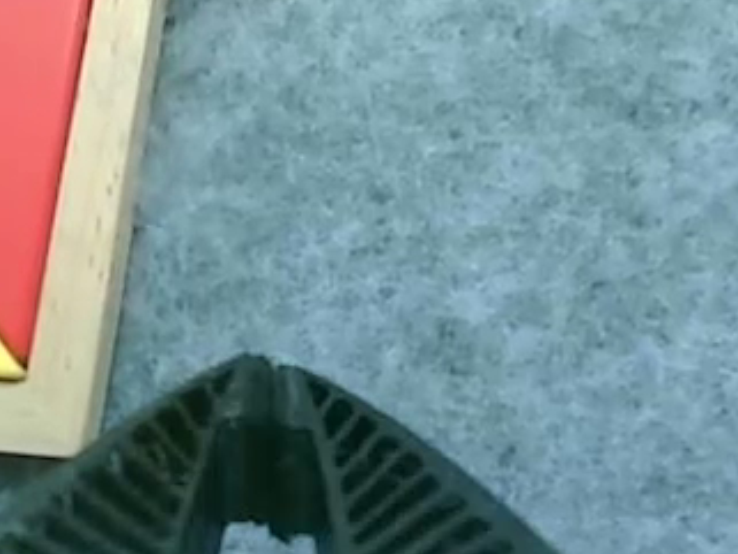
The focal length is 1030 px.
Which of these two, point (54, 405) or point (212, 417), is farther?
point (54, 405)

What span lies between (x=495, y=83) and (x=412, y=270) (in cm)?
3.2

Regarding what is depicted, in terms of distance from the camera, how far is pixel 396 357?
15.1 cm

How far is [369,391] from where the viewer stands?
0.492 feet

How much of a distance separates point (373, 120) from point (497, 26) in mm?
25

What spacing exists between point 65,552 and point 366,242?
0.072 m

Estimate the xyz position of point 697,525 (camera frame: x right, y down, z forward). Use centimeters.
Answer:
(4.5, 3.4, 14.6)

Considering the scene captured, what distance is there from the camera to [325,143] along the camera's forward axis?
157 mm

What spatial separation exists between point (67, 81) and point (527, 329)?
0.077m

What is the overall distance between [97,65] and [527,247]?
7.0 cm

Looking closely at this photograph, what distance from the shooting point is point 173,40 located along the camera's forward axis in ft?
0.528

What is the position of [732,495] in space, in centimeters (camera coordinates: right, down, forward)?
(5.0, 3.0, 14.7)

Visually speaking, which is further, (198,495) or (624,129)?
(624,129)

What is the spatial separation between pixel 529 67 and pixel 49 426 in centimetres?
8.8

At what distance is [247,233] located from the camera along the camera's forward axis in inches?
6.09

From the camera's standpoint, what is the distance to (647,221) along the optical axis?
155 millimetres

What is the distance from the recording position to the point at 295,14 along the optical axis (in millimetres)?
162

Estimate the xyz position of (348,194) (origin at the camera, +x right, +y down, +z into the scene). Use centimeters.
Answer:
(-0.3, -1.2, 15.6)

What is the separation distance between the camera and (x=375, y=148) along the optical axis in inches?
6.19

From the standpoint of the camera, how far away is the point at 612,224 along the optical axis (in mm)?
155

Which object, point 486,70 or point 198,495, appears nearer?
point 198,495
